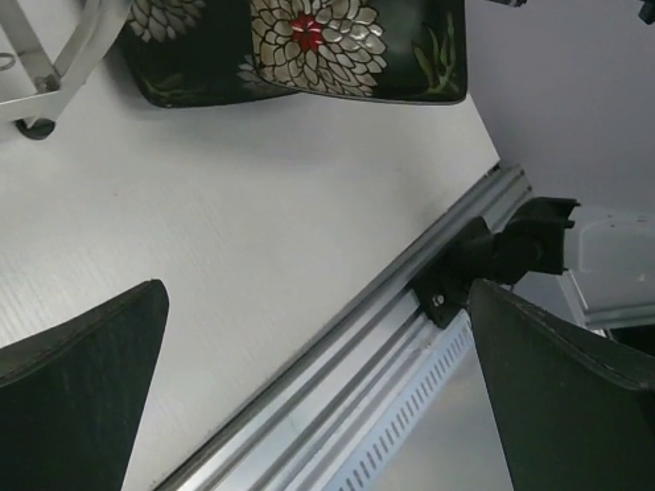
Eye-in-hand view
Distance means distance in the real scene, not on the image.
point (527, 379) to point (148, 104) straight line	379 millimetres
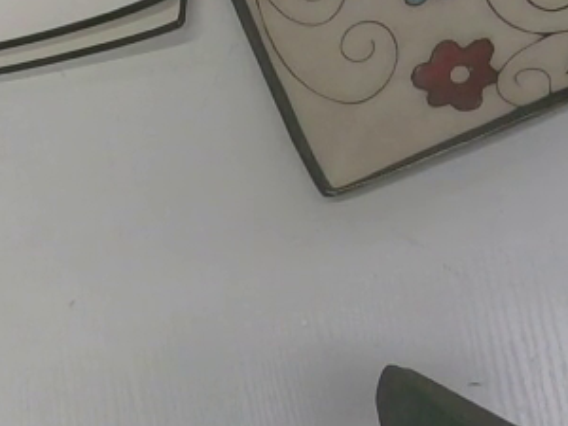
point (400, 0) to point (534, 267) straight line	145 millimetres
